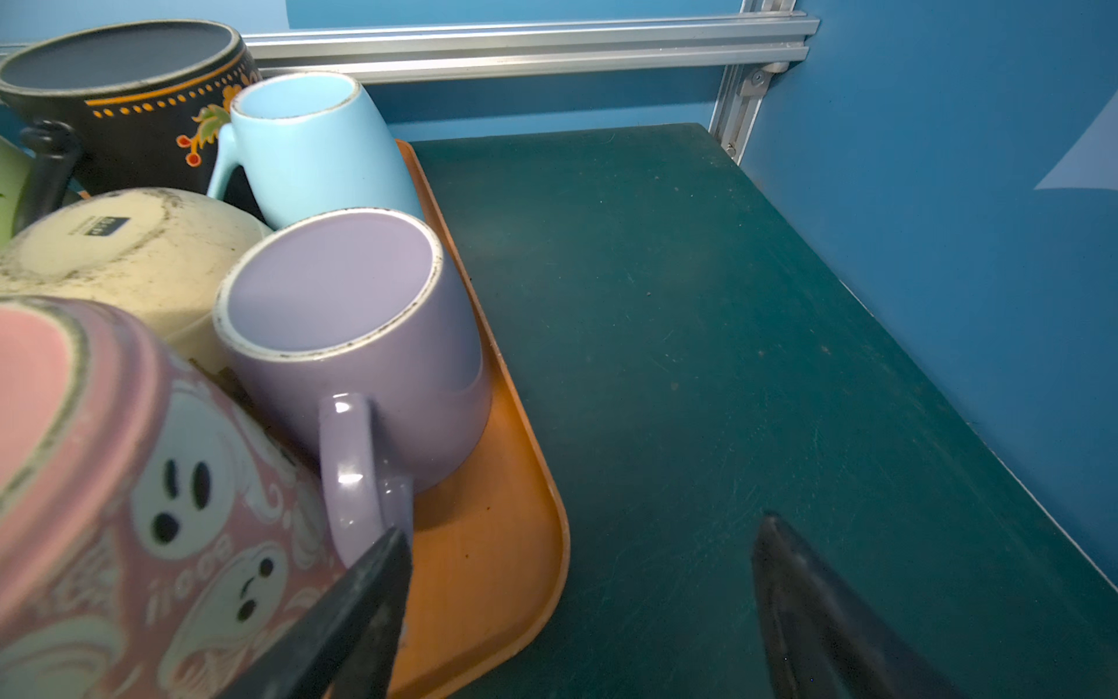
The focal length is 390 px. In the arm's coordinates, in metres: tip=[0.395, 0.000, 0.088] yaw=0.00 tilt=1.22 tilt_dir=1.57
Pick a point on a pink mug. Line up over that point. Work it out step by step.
Pink mug: pixel (139, 496)
Where the gripper would land: (554, 602)
Error right in the image ~ -0.077 m
Error up in the image ~ -0.001 m
Image right, in the arm's axes = (cos(yaw), sin(yaw)) = (cos(0.00), sin(0.00)) = (1.000, 0.000)
Image up, in the arm's axes = (-sin(yaw), cos(yaw)) = (0.000, 1.000)
Move = error right * image right + error up * image up = -0.077 * (1.000, 0.000) + (-0.001) * (0.000, 1.000) = (-0.077, -0.001) m
Goal = tip + move = (0.395, 0.000) + (-0.077, -0.001) = (0.318, -0.001) m
Distance to move = sqrt((-0.077)**2 + (-0.001)**2) = 0.077 m
Lined up before moving (within 0.02 m)? 0.077 >= 0.02, so no
